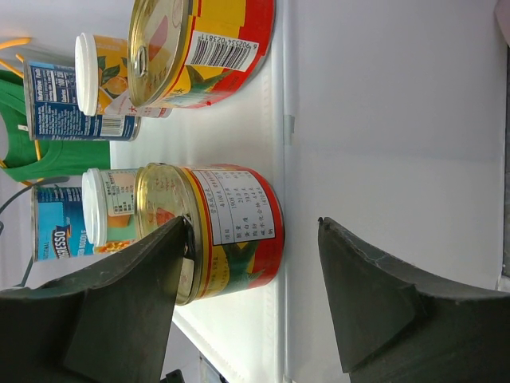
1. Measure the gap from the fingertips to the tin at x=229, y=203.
roughly 0.7 inches
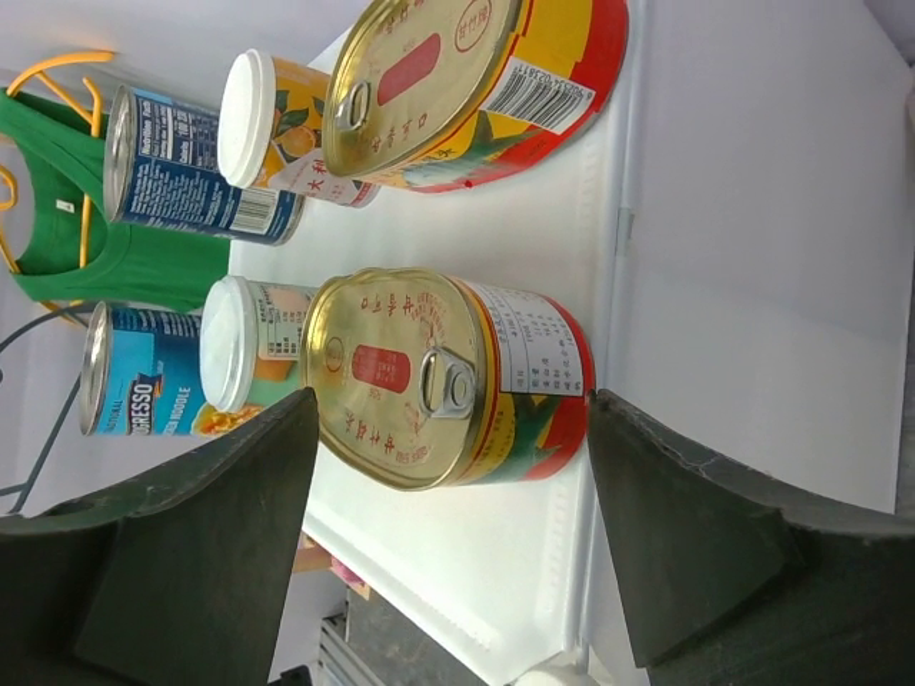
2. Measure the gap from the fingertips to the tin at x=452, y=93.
roughly 3.7 inches
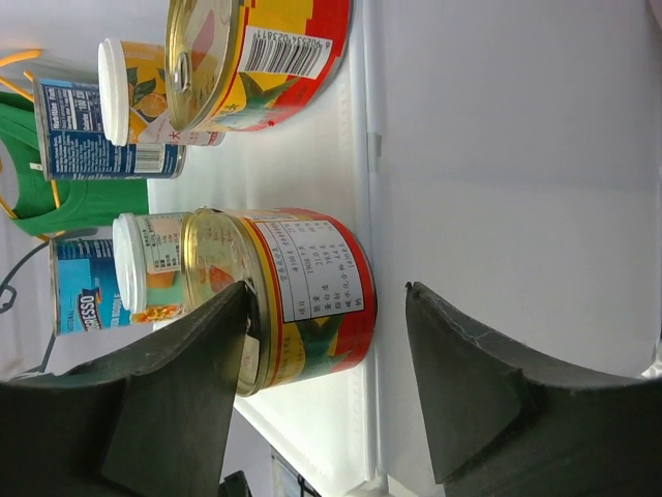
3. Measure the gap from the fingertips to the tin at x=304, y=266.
roughly 0.7 inches
